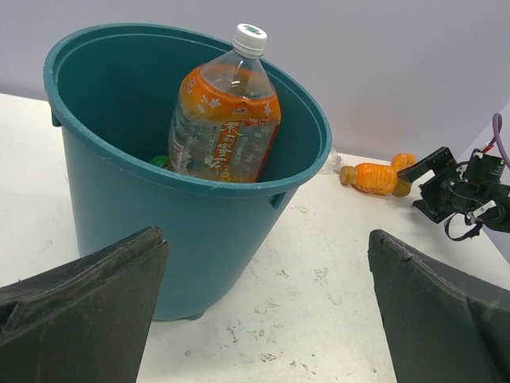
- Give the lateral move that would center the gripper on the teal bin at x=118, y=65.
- About 6.3 in left.
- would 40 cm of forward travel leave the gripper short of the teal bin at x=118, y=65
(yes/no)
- no
